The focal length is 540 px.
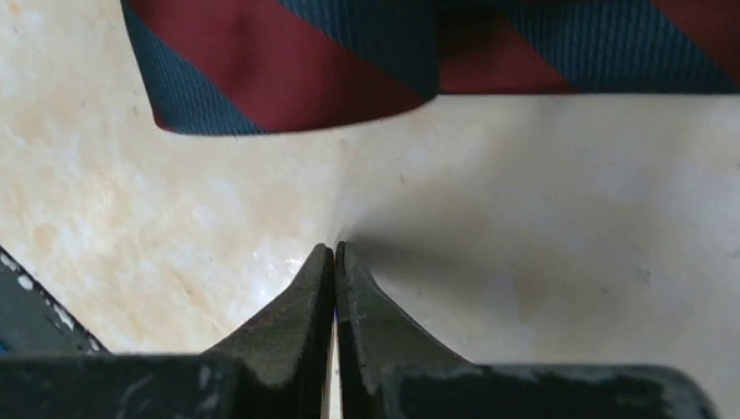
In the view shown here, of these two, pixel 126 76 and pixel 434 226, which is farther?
pixel 126 76

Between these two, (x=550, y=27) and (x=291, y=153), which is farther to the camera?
(x=291, y=153)

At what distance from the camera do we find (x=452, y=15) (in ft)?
0.37

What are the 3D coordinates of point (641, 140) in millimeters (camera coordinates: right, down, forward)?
(54, -14, 107)

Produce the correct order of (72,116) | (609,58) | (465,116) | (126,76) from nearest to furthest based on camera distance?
1. (609,58)
2. (465,116)
3. (126,76)
4. (72,116)

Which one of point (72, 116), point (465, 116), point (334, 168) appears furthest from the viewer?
point (72, 116)

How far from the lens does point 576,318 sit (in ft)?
0.41

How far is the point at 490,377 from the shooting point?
0.03m

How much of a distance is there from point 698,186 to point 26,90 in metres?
0.24

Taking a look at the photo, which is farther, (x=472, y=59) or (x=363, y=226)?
(x=363, y=226)

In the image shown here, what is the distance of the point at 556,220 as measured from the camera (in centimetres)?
12.0

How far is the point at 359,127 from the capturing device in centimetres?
13.9

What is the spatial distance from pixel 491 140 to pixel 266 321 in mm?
65

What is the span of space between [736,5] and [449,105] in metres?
0.06

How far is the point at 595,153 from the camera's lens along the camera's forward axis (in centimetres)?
11.2

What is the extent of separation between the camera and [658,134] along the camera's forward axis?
4.13 inches

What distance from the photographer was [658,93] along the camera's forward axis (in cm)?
10.1

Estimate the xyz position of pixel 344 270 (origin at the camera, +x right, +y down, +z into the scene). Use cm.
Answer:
(-0.6, 1.4, 12.3)

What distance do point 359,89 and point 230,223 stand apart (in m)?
0.09

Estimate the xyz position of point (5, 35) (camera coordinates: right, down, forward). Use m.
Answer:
(-0.152, -0.072, 0.211)

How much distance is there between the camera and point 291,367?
70 millimetres

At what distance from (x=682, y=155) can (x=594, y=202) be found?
0.02 m

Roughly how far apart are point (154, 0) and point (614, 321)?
0.384 ft
